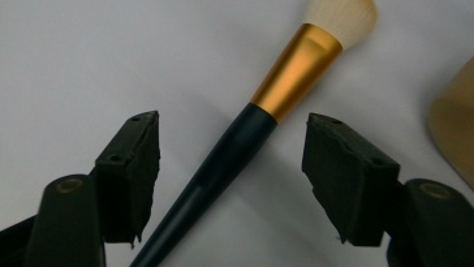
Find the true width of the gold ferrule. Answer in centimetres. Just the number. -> 1.9
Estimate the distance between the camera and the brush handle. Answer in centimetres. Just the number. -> 12.5
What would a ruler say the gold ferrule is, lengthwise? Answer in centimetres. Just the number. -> 4.4
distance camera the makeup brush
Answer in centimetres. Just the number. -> 12.6
